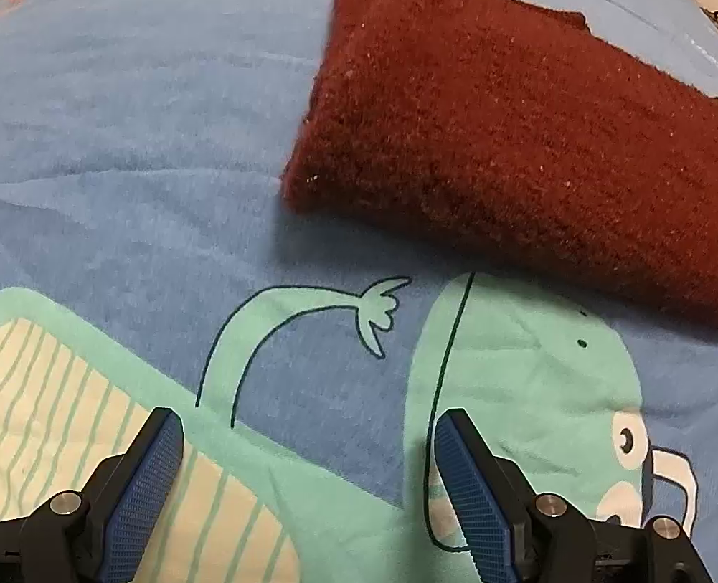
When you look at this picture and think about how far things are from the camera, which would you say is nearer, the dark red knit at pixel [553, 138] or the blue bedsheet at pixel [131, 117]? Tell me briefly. Looks like the dark red knit.
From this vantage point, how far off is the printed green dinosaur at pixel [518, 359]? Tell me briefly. Close to 14.9 centimetres.
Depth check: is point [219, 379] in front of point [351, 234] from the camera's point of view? Yes
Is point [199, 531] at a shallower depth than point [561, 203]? Yes
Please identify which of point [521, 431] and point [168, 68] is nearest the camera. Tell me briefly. Point [521, 431] is nearer the lens.
